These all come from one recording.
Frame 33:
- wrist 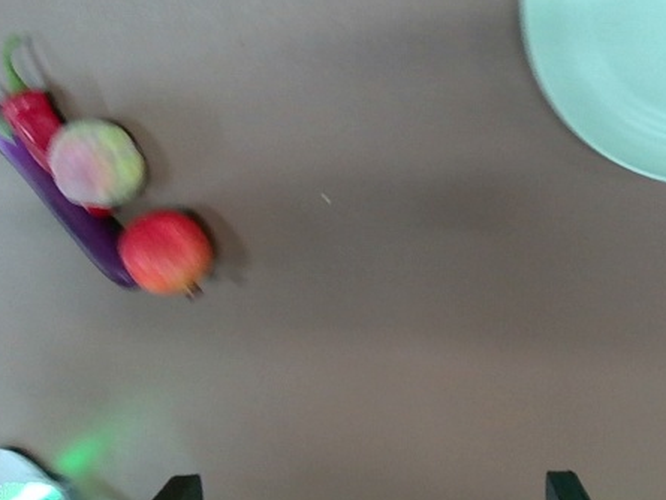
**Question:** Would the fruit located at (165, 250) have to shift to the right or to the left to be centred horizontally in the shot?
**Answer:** Right

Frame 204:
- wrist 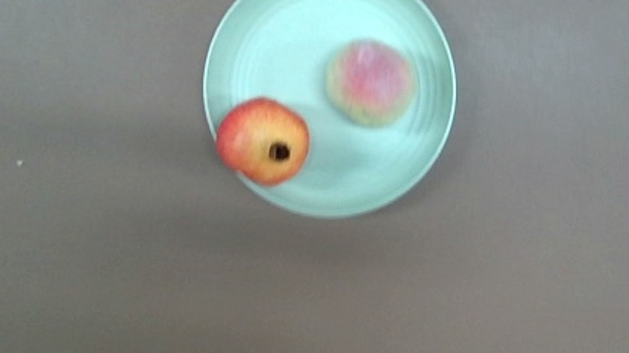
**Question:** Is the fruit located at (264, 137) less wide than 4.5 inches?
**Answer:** Yes

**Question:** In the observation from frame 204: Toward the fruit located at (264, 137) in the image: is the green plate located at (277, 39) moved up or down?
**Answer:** Down

